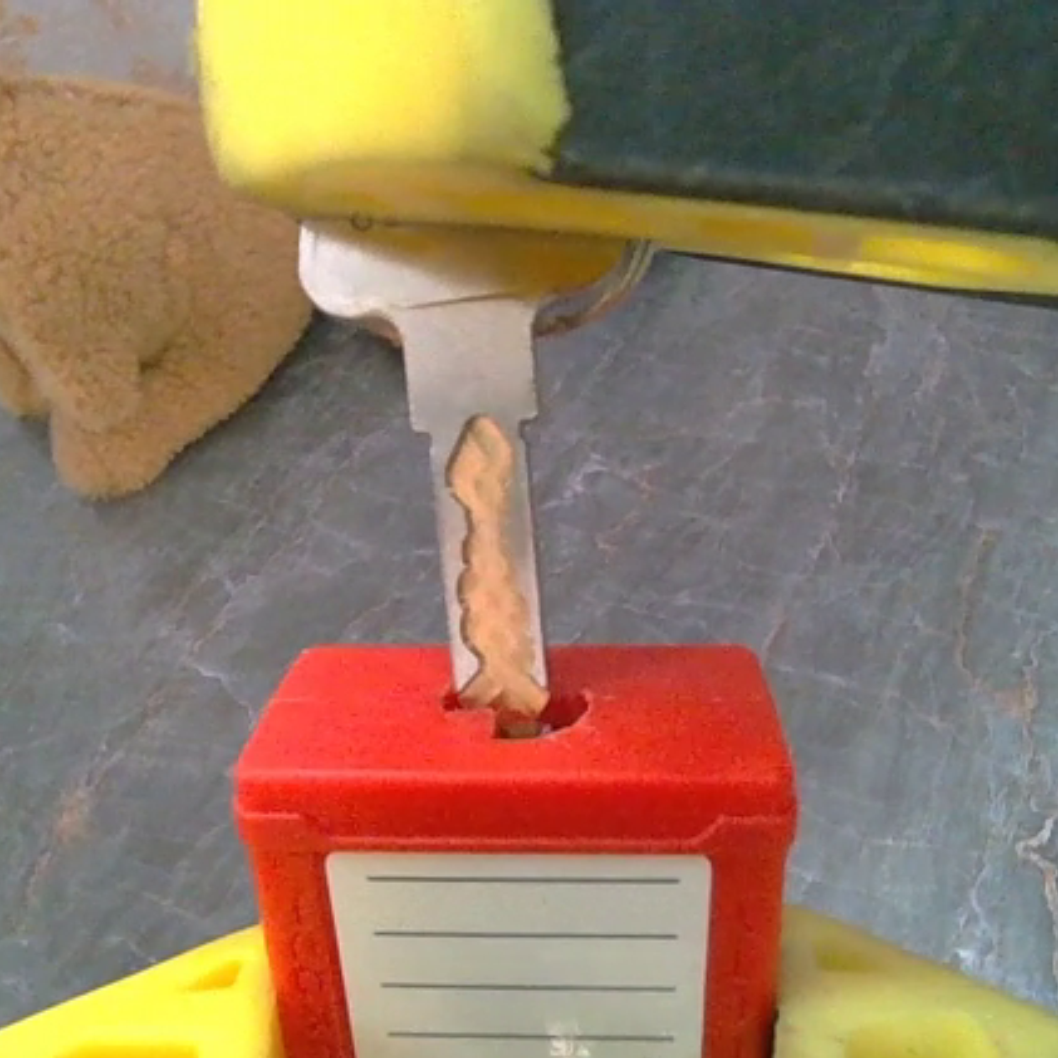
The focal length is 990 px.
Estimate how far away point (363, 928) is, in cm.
7.2
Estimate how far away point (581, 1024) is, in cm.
7.3
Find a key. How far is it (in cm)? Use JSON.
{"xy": [486, 481], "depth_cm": 7.5}
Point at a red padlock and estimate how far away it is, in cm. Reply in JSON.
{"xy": [518, 880], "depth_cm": 7.0}
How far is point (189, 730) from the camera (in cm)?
32.1
